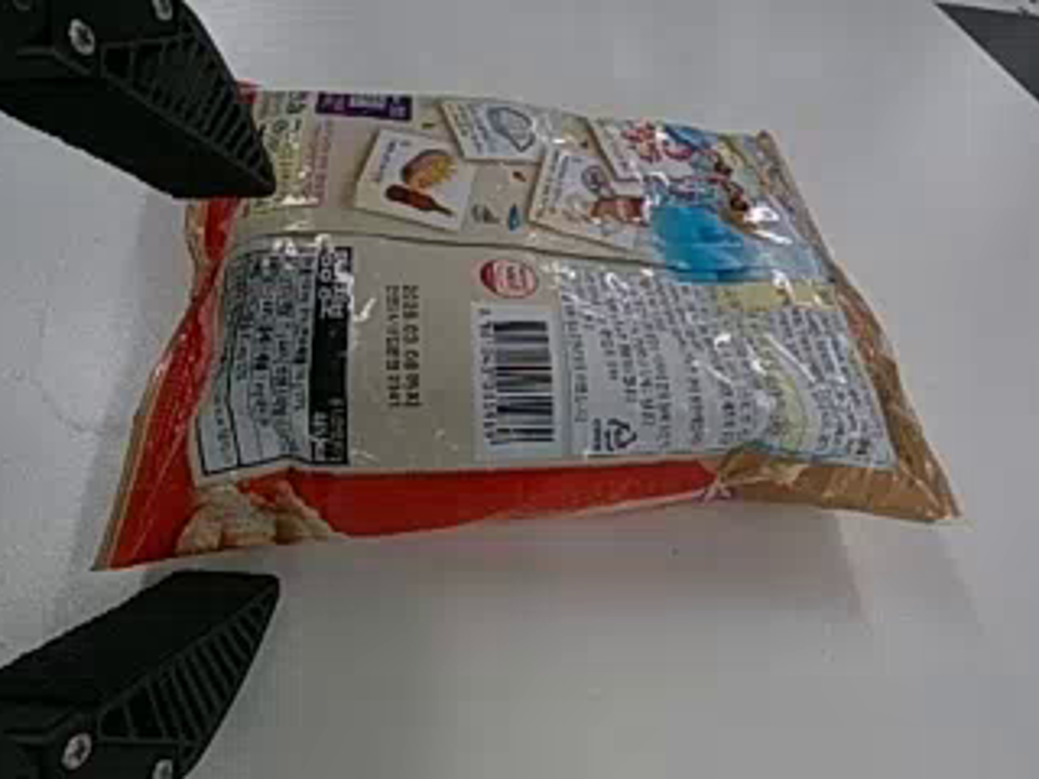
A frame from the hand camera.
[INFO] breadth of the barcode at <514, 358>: 1.9 centimeters
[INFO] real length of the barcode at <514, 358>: 3.8 centimeters
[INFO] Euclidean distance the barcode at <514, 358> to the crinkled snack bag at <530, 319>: 1.3 centimeters
